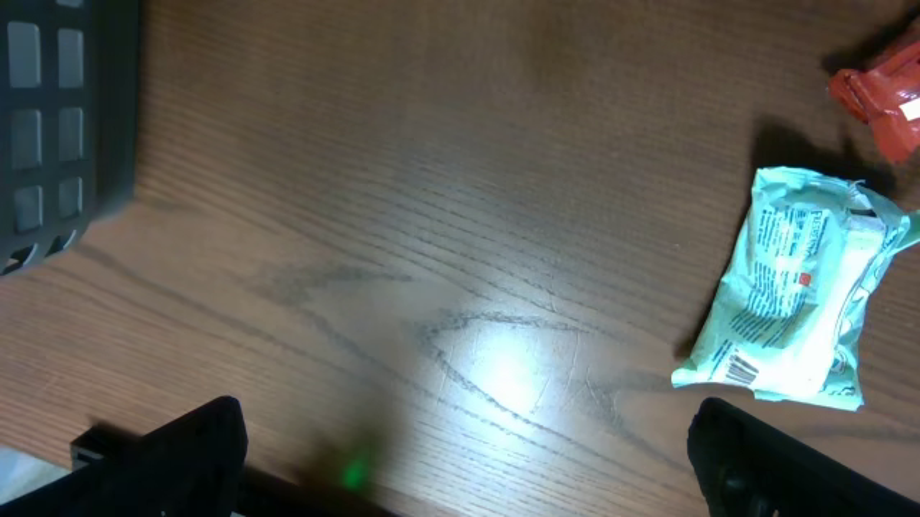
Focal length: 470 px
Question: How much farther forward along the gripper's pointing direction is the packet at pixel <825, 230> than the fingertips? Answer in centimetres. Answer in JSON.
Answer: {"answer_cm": 11}

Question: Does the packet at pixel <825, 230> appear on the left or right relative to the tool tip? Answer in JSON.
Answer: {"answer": "right"}

